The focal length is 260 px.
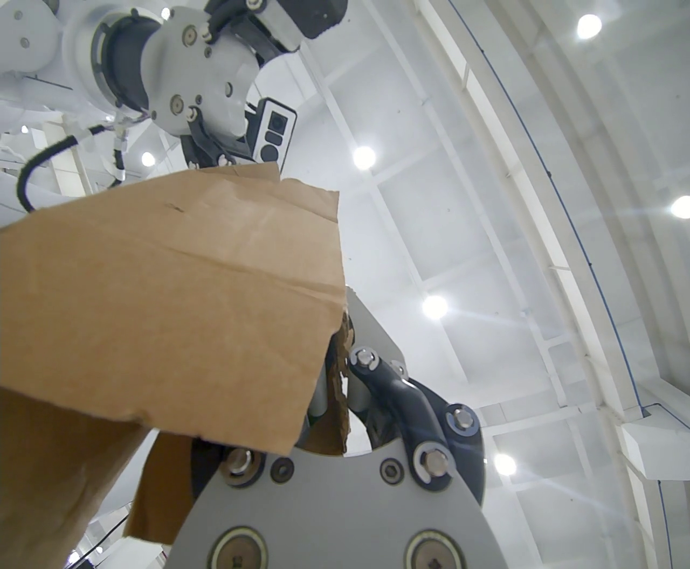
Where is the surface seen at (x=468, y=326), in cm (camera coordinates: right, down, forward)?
(234.4, 62.3, 451.3)

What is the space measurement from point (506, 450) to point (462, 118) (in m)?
5.705

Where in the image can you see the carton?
(163, 303)

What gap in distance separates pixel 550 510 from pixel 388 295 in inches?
185.63

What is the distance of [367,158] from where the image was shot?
517.6cm

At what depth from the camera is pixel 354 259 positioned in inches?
212.50

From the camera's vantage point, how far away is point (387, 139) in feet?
16.213

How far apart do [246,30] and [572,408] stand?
18.442 feet

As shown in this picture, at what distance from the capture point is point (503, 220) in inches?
162.61

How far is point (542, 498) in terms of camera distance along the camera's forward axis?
405.3 centimetres

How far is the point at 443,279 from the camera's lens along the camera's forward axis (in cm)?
465.2

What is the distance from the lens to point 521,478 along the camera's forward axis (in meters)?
4.170

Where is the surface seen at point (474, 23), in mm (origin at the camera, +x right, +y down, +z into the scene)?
(2124, -4102, 3591)

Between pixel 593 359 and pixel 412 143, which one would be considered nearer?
pixel 593 359

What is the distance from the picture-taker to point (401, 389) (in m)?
0.077

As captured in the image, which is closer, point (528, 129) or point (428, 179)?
point (528, 129)

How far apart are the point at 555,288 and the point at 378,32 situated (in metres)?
5.509
